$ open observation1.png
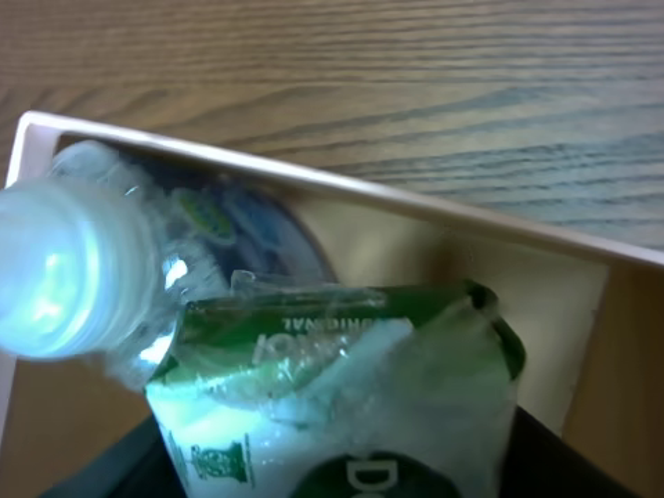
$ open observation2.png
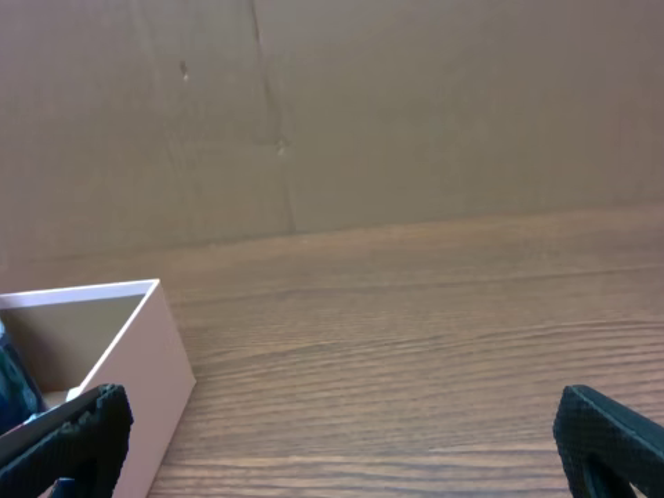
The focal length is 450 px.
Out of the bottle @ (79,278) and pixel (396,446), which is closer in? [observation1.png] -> pixel (396,446)
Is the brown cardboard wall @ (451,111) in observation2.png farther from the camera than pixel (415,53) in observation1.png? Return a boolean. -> true
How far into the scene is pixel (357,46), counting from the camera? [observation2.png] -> 0.522 meters
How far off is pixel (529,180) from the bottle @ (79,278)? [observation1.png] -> 0.164 meters
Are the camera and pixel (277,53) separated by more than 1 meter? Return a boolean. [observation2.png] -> false
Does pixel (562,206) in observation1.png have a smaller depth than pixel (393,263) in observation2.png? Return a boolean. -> true
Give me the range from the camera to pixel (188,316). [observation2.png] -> 0.484 meters
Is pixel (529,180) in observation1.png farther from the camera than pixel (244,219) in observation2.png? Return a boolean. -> false
